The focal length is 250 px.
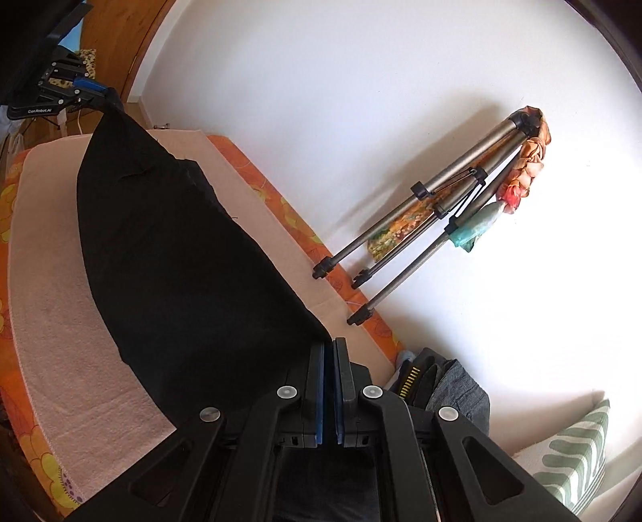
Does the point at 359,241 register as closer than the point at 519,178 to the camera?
No

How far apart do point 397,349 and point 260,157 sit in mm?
620

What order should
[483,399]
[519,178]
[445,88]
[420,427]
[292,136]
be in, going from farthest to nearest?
[292,136], [483,399], [445,88], [519,178], [420,427]

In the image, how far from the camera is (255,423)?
61 millimetres

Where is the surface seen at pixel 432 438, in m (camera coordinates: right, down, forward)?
(0.032, 0.047, 0.060)

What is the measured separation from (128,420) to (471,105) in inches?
27.85

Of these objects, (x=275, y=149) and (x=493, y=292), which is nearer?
(x=493, y=292)

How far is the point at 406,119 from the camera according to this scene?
421 millimetres

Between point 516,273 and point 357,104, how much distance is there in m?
0.506

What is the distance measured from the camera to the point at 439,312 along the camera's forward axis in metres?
0.567

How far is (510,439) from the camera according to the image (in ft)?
1.758

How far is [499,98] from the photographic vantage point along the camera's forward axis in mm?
302

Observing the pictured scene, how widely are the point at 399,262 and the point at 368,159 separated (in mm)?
244

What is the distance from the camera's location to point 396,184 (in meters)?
0.498

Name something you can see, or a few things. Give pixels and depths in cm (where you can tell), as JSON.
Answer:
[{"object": "folded tripod", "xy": [421, 224], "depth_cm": 45.0}, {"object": "pants", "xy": [180, 261]}, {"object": "wooden door", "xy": [116, 36]}, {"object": "green-striped pillow", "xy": [578, 449]}]

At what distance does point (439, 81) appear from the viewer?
346 millimetres

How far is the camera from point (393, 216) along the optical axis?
1.427 feet

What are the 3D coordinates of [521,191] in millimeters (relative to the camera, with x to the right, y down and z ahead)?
(306, -141, 286)
